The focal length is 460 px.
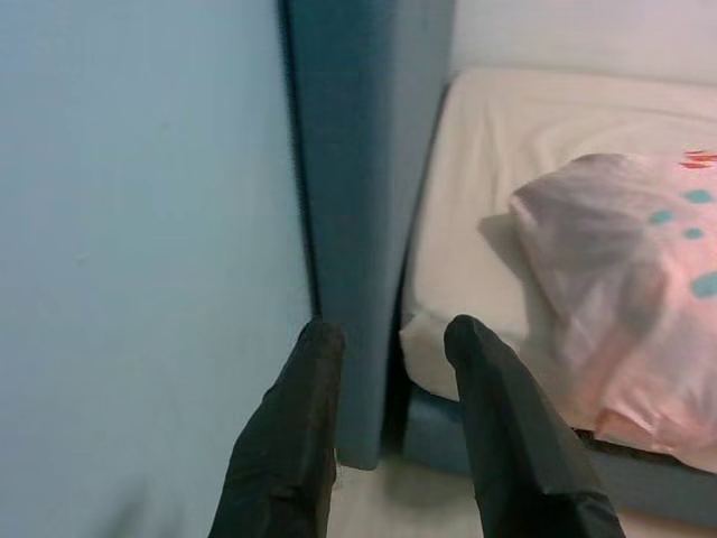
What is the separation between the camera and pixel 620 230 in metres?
0.494

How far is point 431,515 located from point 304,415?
0.842 m

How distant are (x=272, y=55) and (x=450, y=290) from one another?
0.384 meters

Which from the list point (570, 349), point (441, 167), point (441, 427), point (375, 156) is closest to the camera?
point (375, 156)

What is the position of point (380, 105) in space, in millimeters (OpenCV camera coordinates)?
(16, -135, 385)

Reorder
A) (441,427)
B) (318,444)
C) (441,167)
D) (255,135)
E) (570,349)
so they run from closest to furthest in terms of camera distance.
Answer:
(318,444), (255,135), (570,349), (441,427), (441,167)

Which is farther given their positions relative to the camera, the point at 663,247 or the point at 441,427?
the point at 441,427

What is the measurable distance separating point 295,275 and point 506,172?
1.662ft

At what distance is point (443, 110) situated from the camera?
99.2cm

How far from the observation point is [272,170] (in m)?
0.383

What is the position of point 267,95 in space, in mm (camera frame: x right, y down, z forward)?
(-71, -130, 347)

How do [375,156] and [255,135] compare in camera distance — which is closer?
[255,135]

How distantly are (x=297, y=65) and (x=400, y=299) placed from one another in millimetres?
379

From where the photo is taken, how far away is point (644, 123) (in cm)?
90.9

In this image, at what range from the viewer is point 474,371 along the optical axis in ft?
0.288

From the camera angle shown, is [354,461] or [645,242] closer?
[645,242]

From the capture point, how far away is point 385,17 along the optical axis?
339mm

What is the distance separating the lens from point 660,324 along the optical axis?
427mm

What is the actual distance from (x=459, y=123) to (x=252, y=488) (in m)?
0.971

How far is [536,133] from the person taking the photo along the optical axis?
35.80 inches

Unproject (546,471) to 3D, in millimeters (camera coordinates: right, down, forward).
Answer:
(25, 28, 62)

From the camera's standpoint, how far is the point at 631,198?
51.2 cm

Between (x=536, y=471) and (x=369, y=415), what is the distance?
27.21 inches
